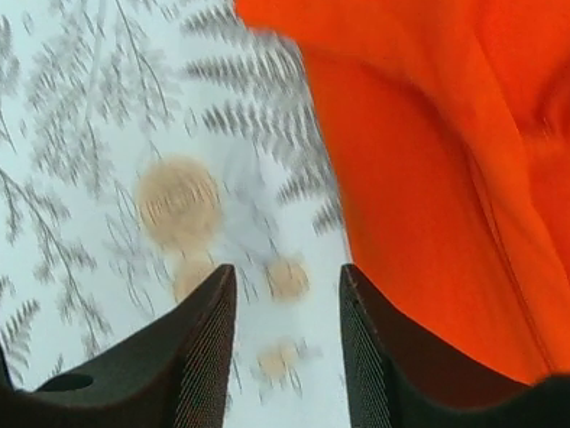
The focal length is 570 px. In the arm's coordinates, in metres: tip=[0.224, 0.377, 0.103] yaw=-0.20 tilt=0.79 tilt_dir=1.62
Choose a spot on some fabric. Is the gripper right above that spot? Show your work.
Fabric: at (520, 25)
Spot straight below the gripper: (339, 229)
Error right in the picture ≈ 0.064 m
Error up in the picture ≈ 0.076 m
Picture right, in the arm's axes = (cos(yaw), sin(yaw)) = (cos(-0.20), sin(-0.20)) = (0.980, -0.199)
Picture up, in the arm's axes = (-sin(yaw), cos(yaw)) = (0.199, 0.980)
Move = error right * picture right + error up * picture up = 0.064 * (0.980, -0.199) + 0.076 * (0.199, 0.980) = (0.078, 0.062) m
New position = tip + move = (0.224, 0.377) + (0.078, 0.062) = (0.302, 0.439) m
Length of the move = sqrt(0.078^2 + 0.062^2) = 0.100 m
Lined up (within 0.02 m)? 0.100 >= 0.02, so no
